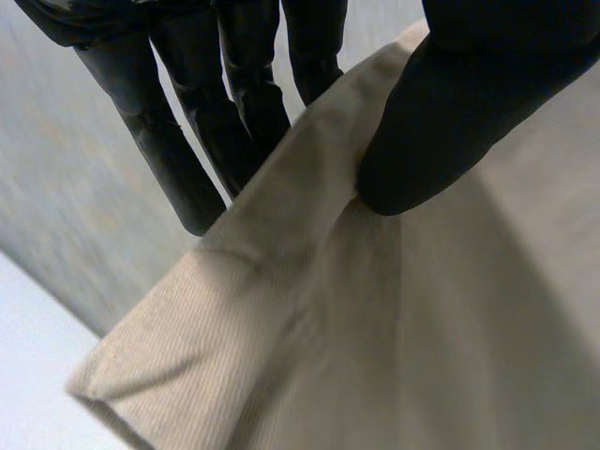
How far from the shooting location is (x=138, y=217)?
0.747 metres

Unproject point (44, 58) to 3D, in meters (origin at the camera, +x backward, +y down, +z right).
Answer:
(-0.630, -0.293, -0.443)

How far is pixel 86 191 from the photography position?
70.2 cm

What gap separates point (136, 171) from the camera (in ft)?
2.328

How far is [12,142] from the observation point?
2.139 ft

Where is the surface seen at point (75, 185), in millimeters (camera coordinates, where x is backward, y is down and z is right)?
(-691, -81, -427)

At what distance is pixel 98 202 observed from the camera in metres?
0.714

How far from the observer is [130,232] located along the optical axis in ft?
2.485

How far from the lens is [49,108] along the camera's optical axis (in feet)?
2.129

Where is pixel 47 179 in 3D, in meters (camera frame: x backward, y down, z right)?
(-0.677, -0.090, -0.471)

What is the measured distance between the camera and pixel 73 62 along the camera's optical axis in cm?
63.4

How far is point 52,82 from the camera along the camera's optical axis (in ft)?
2.105
